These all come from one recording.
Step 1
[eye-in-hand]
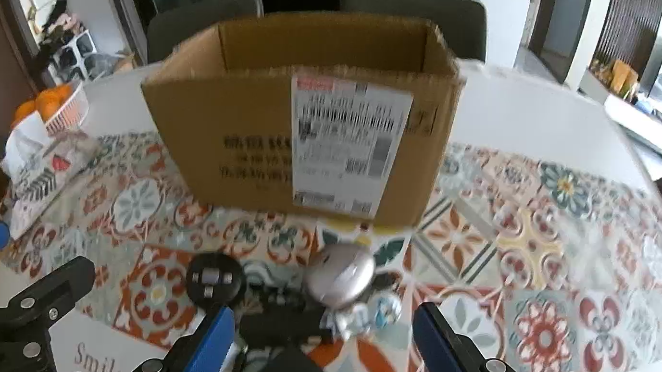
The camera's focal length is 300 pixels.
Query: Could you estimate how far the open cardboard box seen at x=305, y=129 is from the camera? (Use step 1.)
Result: Approx. 19.6 centimeters.
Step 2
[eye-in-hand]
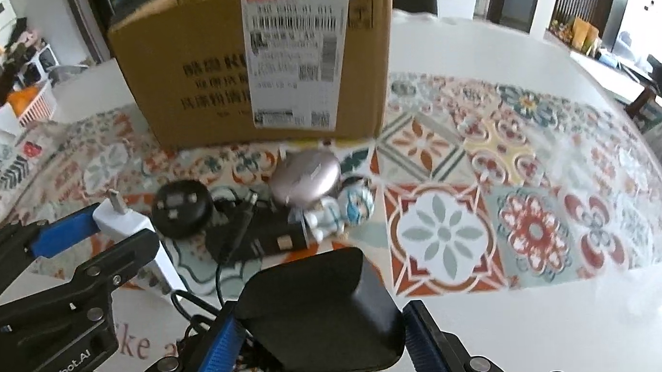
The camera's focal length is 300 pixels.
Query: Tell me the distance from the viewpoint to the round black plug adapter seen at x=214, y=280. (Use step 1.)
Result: Approx. 23.0 centimeters.
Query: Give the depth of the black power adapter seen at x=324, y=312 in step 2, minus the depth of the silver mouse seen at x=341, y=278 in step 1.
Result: -13.2 centimeters.
